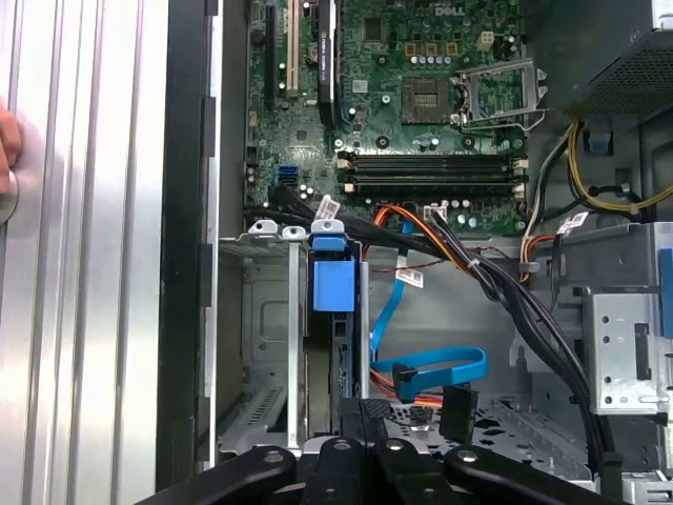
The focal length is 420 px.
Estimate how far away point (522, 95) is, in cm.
36.7
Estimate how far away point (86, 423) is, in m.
0.378
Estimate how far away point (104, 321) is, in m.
0.384
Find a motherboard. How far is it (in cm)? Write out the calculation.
Position in the image: (365, 105)
Opposite edges: (248, 117), (497, 117)
Size in the image = 497 - 248 = 249 px
Physical size ≈ 21.6 cm
Depth = focal length * physical size / size in the image = 420 * 21.6 / 249 = 36.4 cm
